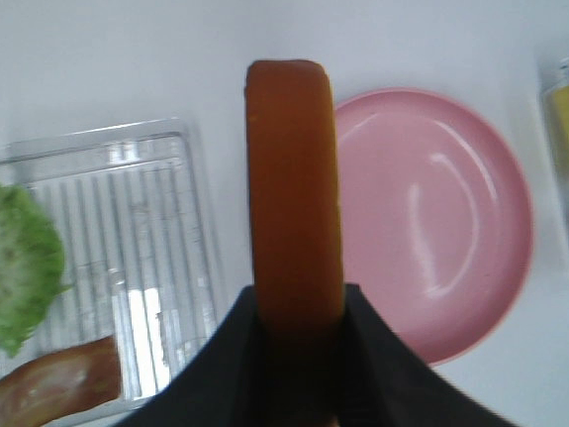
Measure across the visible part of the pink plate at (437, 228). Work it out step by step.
True span ≈ 20.3 cm
Edge pixels: (429, 92), (444, 359)
Span in the image = √((444 - 429)² + (359 - 92)²) = 267 px
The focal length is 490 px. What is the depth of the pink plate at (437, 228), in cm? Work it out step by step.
Depth = focal length × true span / span in the image = 490 × 20.3 / 267 = 37.3 cm
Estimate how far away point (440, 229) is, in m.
0.40
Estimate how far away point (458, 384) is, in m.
0.39
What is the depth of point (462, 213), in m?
0.41
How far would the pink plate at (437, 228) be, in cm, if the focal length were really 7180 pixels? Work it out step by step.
Depth = focal length × true span / span in the image = 7180 × 20.3 / 267 = 545.9 cm
